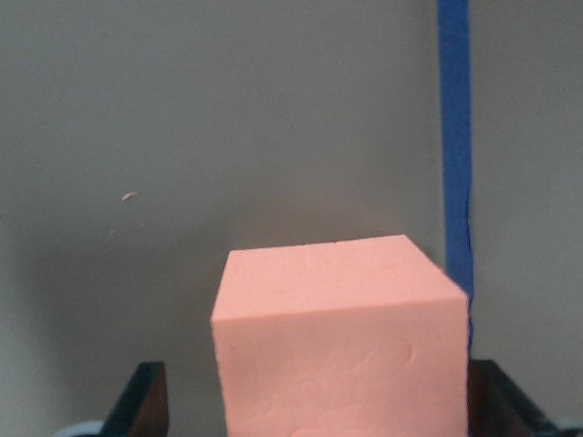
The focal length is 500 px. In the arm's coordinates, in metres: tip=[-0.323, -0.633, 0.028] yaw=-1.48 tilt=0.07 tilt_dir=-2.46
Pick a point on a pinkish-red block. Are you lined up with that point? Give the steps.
Pinkish-red block: pixel (339, 337)
Where the gripper would land: (314, 374)
Offset right in the picture ~ 0.003 m
Offset up in the picture ~ 0.027 m
Picture right, in the arm's axes = (cos(yaw), sin(yaw)) = (cos(-1.48), sin(-1.48)) = (0.091, -0.996)
Picture up, in the arm's axes = (-sin(yaw), cos(yaw)) = (0.996, 0.091)
Move = offset right * picture right + offset up * picture up = 0.003 * (0.091, -0.996) + 0.027 * (0.996, 0.091) = (0.027, -0.001) m
New position = tip + move = (-0.323, -0.633) + (0.027, -0.001) = (-0.296, -0.634) m
Distance to move = sqrt(0.027**2 + (-0.001)**2) = 0.027 m
Lined up (within 0.02 m)? 0.027 >= 0.02, so no
